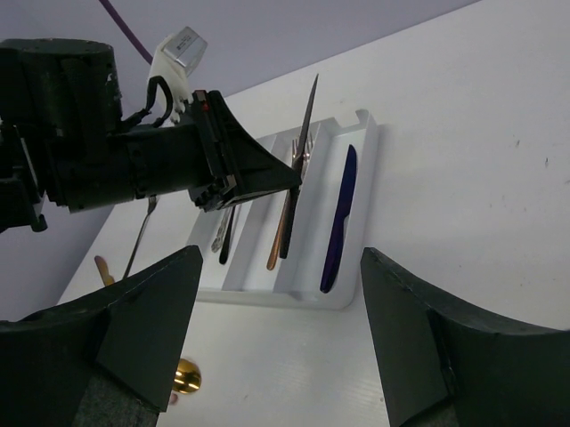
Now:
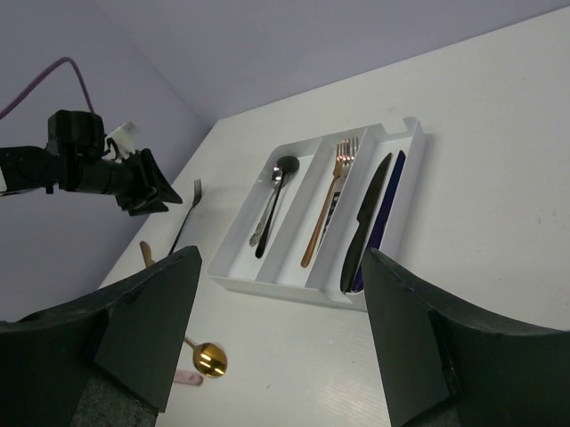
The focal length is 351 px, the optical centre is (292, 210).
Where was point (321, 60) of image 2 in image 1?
[269, 54]
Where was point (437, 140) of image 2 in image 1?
[389, 130]
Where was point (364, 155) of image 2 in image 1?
[320, 150]
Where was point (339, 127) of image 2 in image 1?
[293, 122]
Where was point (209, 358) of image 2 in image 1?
[182, 374]
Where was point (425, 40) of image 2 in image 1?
[370, 29]
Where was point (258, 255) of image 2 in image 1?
[222, 261]
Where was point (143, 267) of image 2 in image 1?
[101, 283]
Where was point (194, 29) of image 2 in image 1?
[130, 26]
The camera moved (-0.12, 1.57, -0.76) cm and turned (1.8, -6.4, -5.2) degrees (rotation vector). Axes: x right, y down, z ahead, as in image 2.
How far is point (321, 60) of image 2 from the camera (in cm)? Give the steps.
Match in image 1: (269, 54)
Lens distortion: small
Corrected for the turn = (269, 54) rotated by (-1.8, 6.4, 5.2) degrees = (322, 67)
Parallax in y = 67 - 60 = 7 px, too small to triangulate
Estimated depth ≈ 72.0 cm
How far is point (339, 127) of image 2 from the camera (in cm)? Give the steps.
Match in image 1: (293, 122)
Lens distortion: small
Corrected for the turn = (293, 122) rotated by (-1.8, 6.4, 5.2) degrees = (340, 135)
Parallax in y = 135 - 127 = 8 px, too small to triangulate
Estimated depth ≈ 61.4 cm
